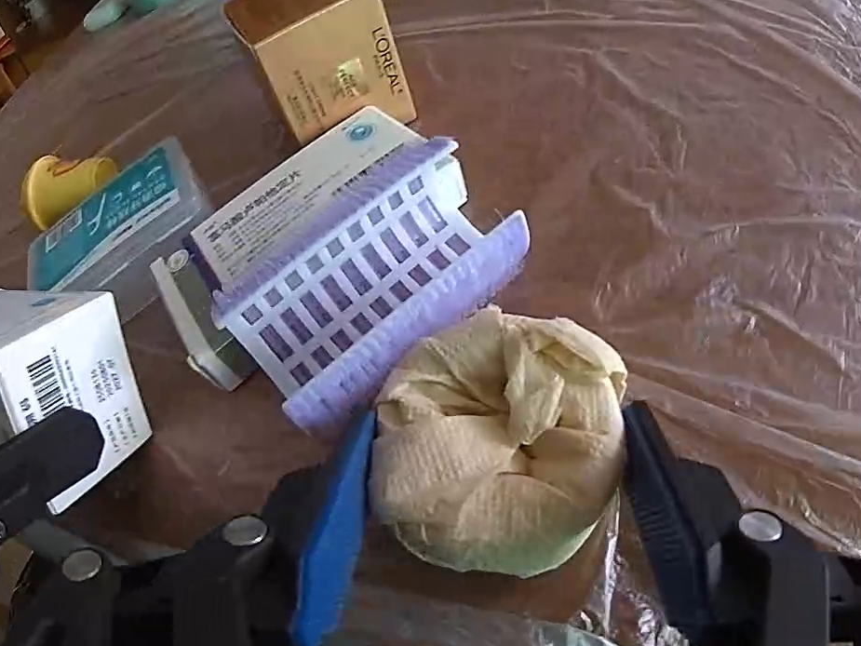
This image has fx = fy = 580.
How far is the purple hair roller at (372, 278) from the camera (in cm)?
15.3
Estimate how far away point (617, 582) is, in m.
0.11
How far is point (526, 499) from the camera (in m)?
0.10
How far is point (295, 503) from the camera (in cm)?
8.3
